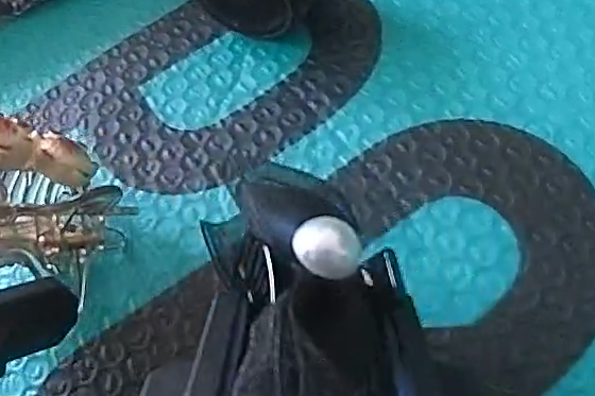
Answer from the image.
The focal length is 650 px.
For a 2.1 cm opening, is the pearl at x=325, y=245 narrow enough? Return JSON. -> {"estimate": true}
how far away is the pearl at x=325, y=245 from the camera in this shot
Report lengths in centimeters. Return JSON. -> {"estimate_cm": 10.3}
